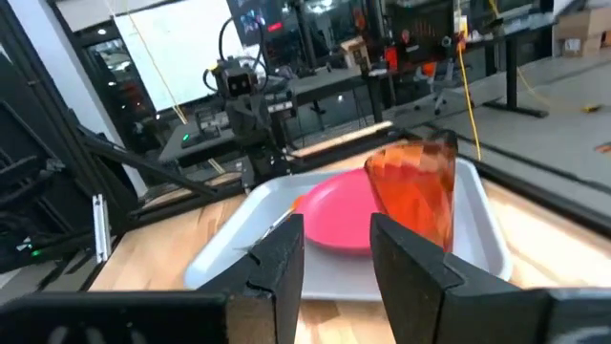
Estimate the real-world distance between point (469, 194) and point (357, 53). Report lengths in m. roughly 2.423 m
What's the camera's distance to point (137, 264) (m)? roughly 0.588 m
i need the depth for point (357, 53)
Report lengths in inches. roughly 105.2 in
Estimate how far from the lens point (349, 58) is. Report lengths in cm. roughly 267.5 cm
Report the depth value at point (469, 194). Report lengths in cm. roughly 50.5 cm
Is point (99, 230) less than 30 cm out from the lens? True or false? false
